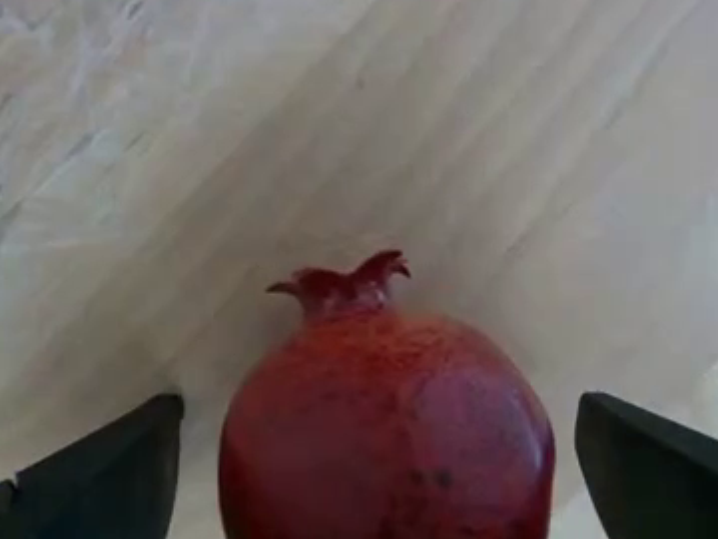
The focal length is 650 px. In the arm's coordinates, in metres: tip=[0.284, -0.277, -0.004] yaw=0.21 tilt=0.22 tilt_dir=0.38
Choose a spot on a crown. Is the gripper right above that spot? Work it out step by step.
Crown: at (348, 294)
Spot straight below the gripper: (371, 416)
Error right in the image ≈ -0.007 m
Error up in the image ≈ 0.025 m
Image right, in the arm's axes = (cos(yaw), sin(yaw)) = (cos(0.21), sin(0.21)) = (0.978, 0.208)
Image up, in the arm's axes = (-sin(yaw), cos(yaw)) = (-0.208, 0.978)
Move = error right · image right + error up · image up = -0.007 · (0.978, 0.208) + 0.025 · (-0.208, 0.978) = (-0.012, 0.023) m
New position = tip + move = (0.284, -0.277) + (-0.012, 0.023) = (0.272, -0.254) m
Length of the move = √((-0.012)² + 0.023²) = 0.026 m
Lined up (within 0.02 m)? 0.026 ≥ 0.02, so no
